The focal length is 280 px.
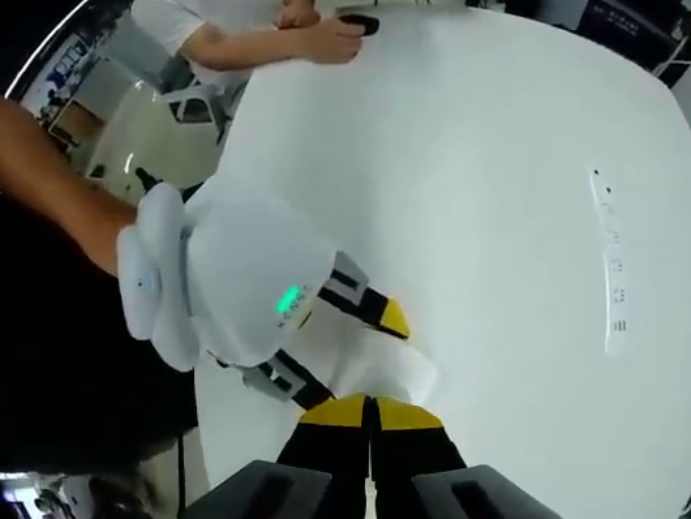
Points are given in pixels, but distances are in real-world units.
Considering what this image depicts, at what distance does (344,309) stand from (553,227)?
0.943 feet

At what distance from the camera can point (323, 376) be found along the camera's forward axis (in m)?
0.296

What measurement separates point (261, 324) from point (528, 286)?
296 mm

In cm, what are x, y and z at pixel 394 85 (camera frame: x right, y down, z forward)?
(7.1, -27.3, 36.5)

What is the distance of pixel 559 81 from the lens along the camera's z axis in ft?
1.031

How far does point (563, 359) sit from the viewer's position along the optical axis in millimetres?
240

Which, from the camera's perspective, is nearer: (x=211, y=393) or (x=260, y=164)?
(x=211, y=393)

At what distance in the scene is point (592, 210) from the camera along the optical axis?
266 mm

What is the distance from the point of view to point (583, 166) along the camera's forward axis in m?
0.280

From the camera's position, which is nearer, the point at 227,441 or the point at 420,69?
the point at 227,441

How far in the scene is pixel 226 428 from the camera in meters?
0.305

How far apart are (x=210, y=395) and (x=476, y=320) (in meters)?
0.360

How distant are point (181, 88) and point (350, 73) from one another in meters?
0.746

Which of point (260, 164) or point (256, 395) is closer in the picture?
point (256, 395)

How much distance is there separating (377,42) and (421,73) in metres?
0.130

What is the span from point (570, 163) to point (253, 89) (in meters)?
0.548

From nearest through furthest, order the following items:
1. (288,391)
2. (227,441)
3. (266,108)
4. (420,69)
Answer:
(288,391) < (227,441) < (420,69) < (266,108)

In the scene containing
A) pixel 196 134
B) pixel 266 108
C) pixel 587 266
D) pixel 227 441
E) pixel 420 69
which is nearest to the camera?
pixel 587 266

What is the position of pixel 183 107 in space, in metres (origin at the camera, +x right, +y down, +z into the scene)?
(-0.663, -0.615, 0.850)

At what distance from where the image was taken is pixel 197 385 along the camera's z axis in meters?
0.326

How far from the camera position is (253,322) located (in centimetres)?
10.7

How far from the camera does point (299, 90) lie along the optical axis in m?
0.400

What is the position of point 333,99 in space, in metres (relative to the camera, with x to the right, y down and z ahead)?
(-0.023, -0.249, 0.380)
